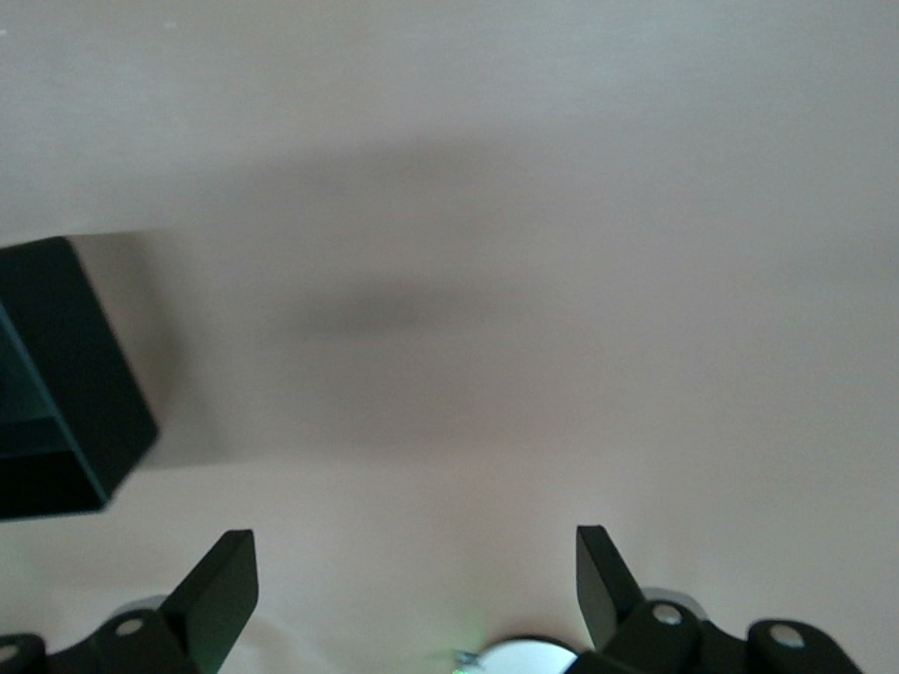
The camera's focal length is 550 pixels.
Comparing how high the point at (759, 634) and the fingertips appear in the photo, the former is lower.
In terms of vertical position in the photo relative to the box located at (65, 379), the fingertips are further down.
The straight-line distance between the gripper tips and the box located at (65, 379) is 42.3 centimetres.
